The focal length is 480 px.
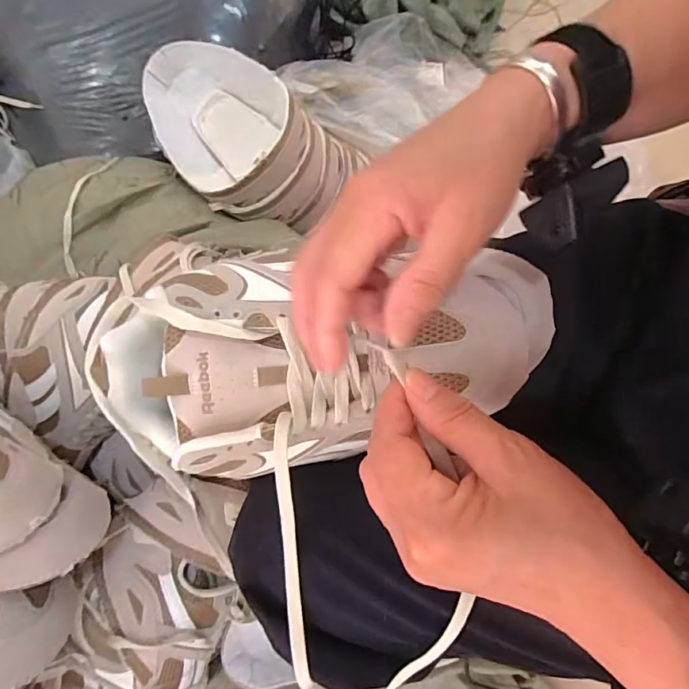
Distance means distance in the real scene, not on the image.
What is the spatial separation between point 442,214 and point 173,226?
0.47 metres

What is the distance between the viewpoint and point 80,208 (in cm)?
58.9

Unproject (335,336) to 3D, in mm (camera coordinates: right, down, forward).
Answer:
(-3, -3, 215)

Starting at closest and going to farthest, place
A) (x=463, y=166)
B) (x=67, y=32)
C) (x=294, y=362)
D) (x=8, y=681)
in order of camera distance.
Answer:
(x=463, y=166)
(x=294, y=362)
(x=8, y=681)
(x=67, y=32)

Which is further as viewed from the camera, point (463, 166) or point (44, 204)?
point (44, 204)

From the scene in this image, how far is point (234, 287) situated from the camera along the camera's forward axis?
29.2 cm

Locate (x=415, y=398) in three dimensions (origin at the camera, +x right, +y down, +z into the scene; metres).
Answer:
(0.032, 0.024, 0.205)

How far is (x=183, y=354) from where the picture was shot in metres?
0.28

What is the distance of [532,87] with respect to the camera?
20.9 centimetres

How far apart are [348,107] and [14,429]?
62.9 cm

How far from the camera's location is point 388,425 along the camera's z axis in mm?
203

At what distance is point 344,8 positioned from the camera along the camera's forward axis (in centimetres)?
90.0

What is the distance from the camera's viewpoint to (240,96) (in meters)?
0.63

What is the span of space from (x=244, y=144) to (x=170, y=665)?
1.872ft

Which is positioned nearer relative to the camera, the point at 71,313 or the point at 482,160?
the point at 482,160

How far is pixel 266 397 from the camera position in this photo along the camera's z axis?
27.2cm

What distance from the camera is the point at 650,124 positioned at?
0.26 meters

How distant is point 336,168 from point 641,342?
17.22 inches

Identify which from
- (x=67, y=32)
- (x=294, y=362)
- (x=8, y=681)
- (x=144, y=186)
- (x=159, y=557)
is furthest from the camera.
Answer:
(x=67, y=32)

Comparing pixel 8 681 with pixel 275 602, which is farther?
pixel 8 681

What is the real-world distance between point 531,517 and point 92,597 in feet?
1.29

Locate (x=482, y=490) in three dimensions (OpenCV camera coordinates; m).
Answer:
(0.054, 0.056, 0.177)

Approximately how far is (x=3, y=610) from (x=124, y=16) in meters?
0.79
